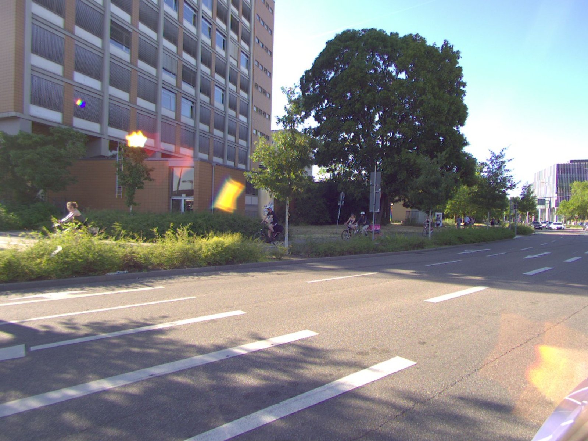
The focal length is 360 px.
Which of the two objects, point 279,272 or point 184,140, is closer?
point 279,272

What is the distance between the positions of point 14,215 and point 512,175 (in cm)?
3473

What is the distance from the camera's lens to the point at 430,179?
69.4 feet

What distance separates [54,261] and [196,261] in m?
3.65

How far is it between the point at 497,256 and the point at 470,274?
22.3 feet

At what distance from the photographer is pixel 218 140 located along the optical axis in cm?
4937

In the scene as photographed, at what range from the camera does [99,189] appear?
90.8 ft

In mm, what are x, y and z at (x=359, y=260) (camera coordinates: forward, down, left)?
(13699, 1441, -2428)

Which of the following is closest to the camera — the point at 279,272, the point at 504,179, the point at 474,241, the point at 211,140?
the point at 279,272

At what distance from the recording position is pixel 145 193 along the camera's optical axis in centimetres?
2669

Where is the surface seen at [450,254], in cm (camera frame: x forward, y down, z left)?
(1658, 149, -703)

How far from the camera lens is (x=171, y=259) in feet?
33.8

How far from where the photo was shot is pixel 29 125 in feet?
84.5

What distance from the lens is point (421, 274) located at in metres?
10.5

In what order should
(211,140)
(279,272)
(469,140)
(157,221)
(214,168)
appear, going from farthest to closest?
(211,140)
(469,140)
(214,168)
(157,221)
(279,272)

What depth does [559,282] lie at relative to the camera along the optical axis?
363 inches

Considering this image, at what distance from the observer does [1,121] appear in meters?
25.8

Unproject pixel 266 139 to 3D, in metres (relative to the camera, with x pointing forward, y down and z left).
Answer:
(13.60, -2.91, 1.03)

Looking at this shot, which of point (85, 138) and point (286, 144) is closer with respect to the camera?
point (286, 144)

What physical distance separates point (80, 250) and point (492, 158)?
31181 millimetres

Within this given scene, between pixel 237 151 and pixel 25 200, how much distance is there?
3309 cm

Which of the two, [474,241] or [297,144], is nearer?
[297,144]

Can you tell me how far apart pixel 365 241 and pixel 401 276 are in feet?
19.6
